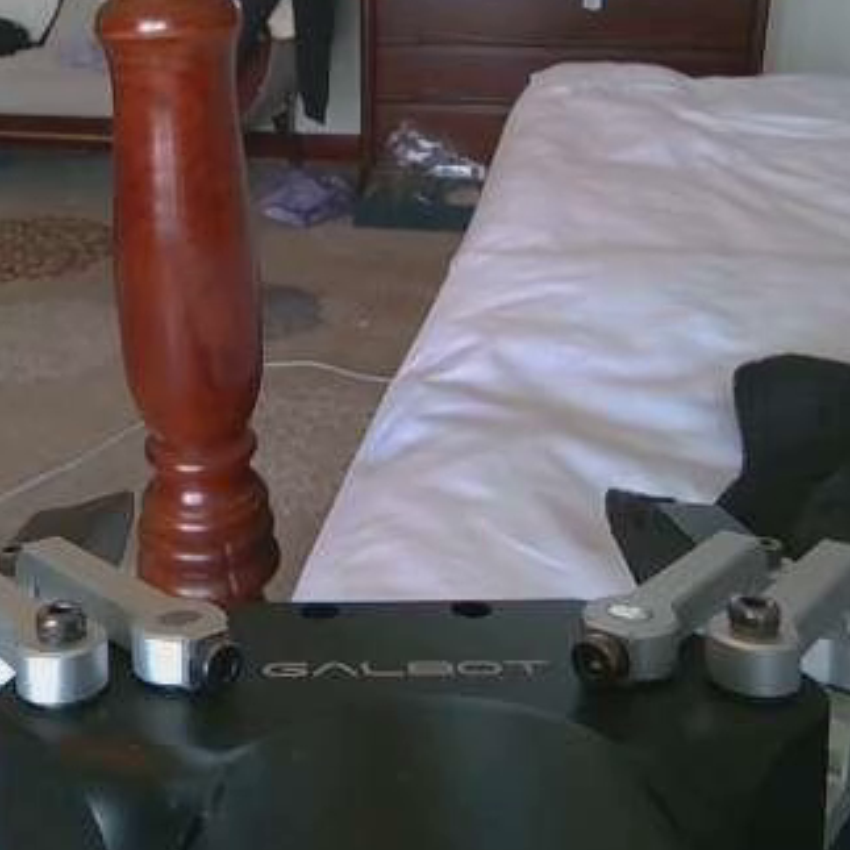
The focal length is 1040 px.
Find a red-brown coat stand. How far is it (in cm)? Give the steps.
Location: (180, 130)
Edge pixels: (116, 119), (234, 110)
Span in pixels = sqrt((234 - 116)^2 + (119 - 110)^2) = 118 px
Physical span: about 7.3 cm
Distance from the camera = focal length * physical span / span in pixels = 1040 * 7.3 / 118 = 64.3 cm
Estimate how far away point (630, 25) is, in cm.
295.6
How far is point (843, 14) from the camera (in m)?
3.258
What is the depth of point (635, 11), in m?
2.939
